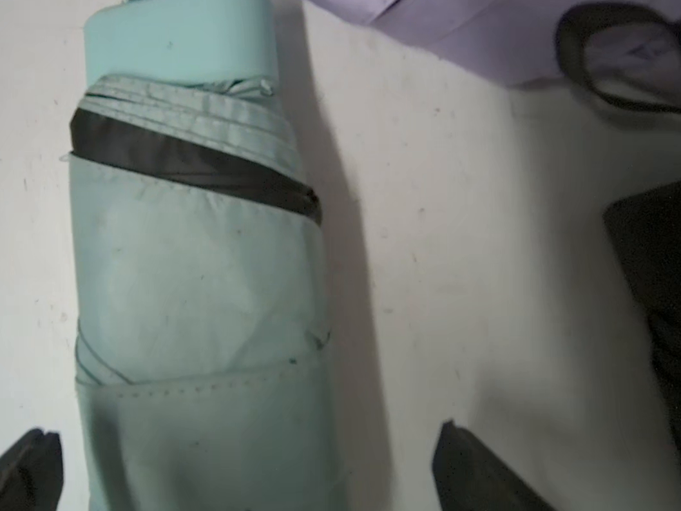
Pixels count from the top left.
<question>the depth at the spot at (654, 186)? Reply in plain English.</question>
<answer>That's 5.3 inches.</answer>
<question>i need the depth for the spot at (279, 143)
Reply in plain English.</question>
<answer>The spot at (279, 143) sits about 4.0 inches away.</answer>
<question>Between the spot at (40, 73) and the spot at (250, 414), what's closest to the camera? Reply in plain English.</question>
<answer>It's the spot at (250, 414).</answer>
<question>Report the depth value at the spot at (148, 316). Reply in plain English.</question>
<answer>It's about 3.8 inches away.</answer>
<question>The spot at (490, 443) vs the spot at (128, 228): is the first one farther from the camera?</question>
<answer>Yes.</answer>
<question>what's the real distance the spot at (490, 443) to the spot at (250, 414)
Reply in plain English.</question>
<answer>That's roughly 2.9 inches.</answer>
